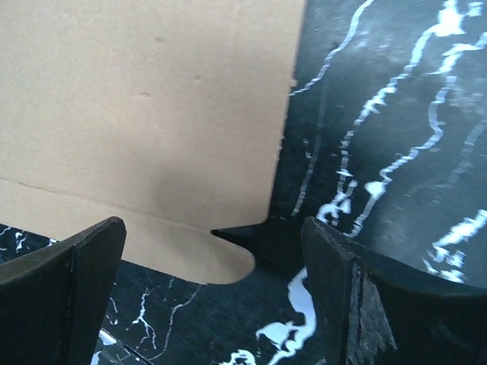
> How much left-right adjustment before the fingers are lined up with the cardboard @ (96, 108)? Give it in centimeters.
left by 6.2
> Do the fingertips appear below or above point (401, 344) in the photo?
above
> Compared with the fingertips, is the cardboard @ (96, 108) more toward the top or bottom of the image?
top
